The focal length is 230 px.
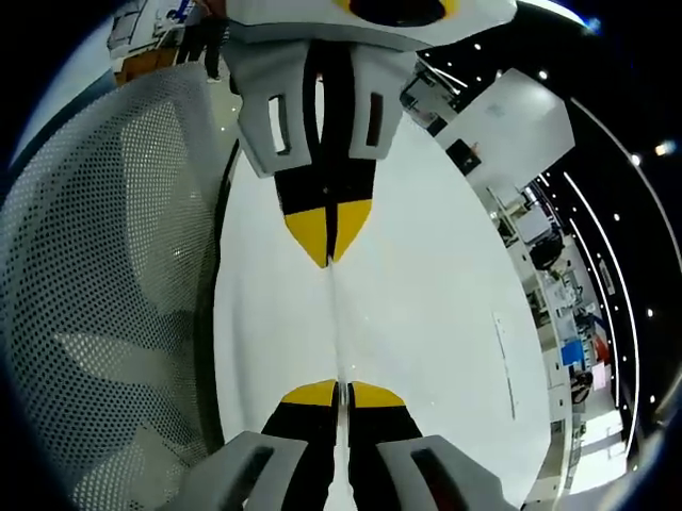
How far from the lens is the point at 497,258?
0.73 m

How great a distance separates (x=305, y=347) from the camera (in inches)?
8.07

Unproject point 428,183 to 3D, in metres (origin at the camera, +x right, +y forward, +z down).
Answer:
(0.278, 0.640, -0.280)

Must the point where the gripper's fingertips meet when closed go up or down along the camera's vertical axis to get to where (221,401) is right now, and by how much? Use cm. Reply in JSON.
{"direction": "down", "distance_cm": 5.0}

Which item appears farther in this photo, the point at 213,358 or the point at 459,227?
the point at 459,227

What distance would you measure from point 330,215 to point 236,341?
13.4 centimetres

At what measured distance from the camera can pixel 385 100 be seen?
85 millimetres

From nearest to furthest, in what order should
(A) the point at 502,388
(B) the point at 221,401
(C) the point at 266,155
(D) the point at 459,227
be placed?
(C) the point at 266,155, (B) the point at 221,401, (A) the point at 502,388, (D) the point at 459,227

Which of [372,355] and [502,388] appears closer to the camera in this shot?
[372,355]

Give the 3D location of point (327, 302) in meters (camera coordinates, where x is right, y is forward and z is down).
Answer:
(-0.015, 0.242, 0.034)

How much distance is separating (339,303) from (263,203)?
0.15m

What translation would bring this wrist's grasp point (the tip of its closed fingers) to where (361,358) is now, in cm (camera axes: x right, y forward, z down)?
(1.0, 10.3, 3.9)

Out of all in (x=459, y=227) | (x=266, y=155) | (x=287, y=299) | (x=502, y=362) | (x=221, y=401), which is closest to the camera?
(x=266, y=155)

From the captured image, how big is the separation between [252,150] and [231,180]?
7.93 inches

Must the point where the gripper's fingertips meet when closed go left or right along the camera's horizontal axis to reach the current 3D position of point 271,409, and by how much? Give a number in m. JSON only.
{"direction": "left", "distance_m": 0.071}

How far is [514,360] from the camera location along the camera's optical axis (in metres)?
0.45

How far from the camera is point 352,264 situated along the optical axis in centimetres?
28.8

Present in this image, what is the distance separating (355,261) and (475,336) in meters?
0.30

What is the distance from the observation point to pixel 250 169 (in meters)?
0.27

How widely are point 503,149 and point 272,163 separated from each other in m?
2.69

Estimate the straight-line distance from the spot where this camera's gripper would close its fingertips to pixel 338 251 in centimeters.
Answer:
7.0

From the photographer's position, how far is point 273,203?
267mm

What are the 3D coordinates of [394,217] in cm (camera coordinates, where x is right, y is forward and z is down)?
(10.0, 40.6, -10.1)

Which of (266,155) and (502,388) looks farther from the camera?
(502,388)

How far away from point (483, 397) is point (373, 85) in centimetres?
47.2

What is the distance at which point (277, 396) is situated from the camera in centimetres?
16.8

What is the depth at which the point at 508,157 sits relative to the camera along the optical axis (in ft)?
5.51
